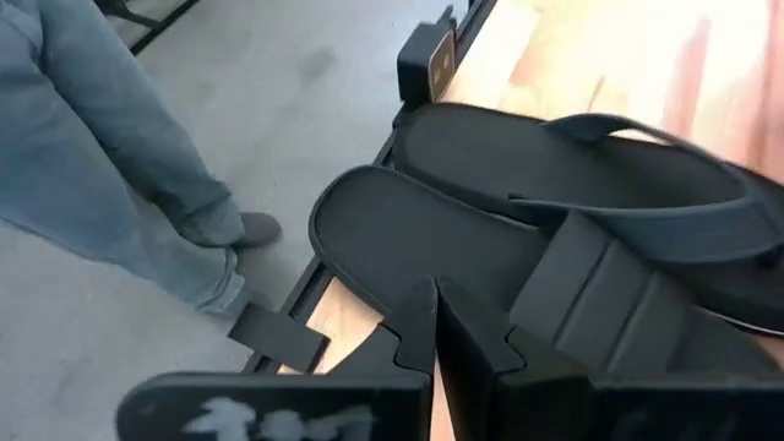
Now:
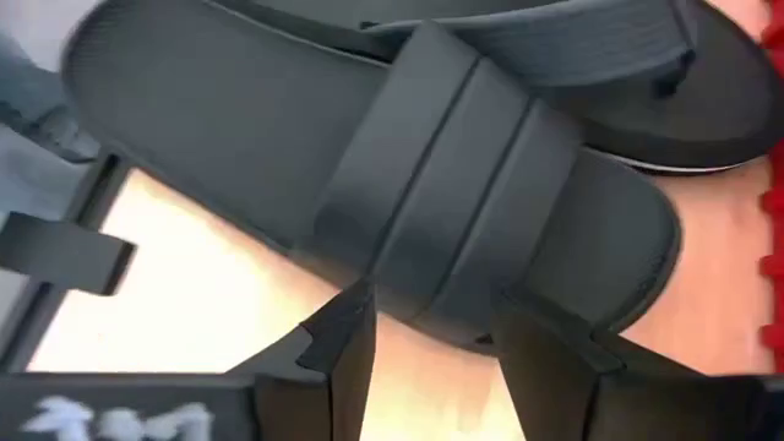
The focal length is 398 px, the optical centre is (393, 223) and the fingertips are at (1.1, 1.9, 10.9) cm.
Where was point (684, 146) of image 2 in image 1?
[779, 314]
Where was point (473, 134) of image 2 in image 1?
[604, 293]
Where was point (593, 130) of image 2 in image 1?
[699, 292]
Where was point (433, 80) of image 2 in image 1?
[578, 253]
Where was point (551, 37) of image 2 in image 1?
[666, 229]
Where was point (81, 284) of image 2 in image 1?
[289, 362]
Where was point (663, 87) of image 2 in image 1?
[763, 262]
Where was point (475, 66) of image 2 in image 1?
[609, 245]
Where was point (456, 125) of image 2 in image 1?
[592, 286]
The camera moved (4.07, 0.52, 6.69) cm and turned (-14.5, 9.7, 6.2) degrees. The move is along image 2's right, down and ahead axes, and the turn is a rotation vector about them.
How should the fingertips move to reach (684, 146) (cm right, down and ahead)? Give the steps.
In image 1: (779, 314)
Lens distortion: small
Without the rotation = (779, 314) rotated by (14.5, -9.7, -6.2) degrees = (664, 174)
Disparity in y = 174 − 146 = 28 px
Pixels from centre = 174 − 223 = -49 px
Depth = (focal length × move down − pixels from centre × move ahead) ÷ disparity = (398 × 0.52 − (-49) × 6.69) ÷ 28 = (206.96 − (-327.81)) ÷ 28 = 534.77 ÷ 28 = 19.1 cm
Right of the camera ≈ 14.1 cm
Down from the camera ≈ -3.8 cm
From the fingertips = (right, down, depth) − fingertips = (14.1, -3.8, 19.1) − (1.1, 1.9, 10.9) = (13.0, -5.7, 8.2) cm
Would closing now pinch that exact spot? no
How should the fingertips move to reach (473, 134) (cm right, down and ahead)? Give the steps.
In image 1: (604, 293)
Lens distortion: small
Without the rotation = (604, 293) rotated by (14.5, -9.7, -6.2) degrees = (524, 172)
Disparity in x = 524 − 473 = 51 px
Pixels from centre = 524 − 393 = 131 px
Depth = (focal length × move right − pixels from centre × move ahead) ÷ disparity = (398 × 4.07 − 131 × 6.69) ÷ 51 = (1619.86 − 876.39) ÷ 51 = 743.47 ÷ 51 = 14.6 cm
Right of the camera = (x − centre x) × depth ÷ focal length = (473 − 393) × 14.6 ÷ 398 = 2.9 cm
Down from the camera = (y − centre y) × depth ÷ focal length = (134 − 223) × 14.6 ÷ 398 = -3.3 cm
From the fingertips = (right, down, depth) − fingertips = (2.9, -3.3, 14.6) − (1.1, 1.9, 10.9) = (1.8, -5.2, 3.7) cm
Would closing now pinch that exact spot? no
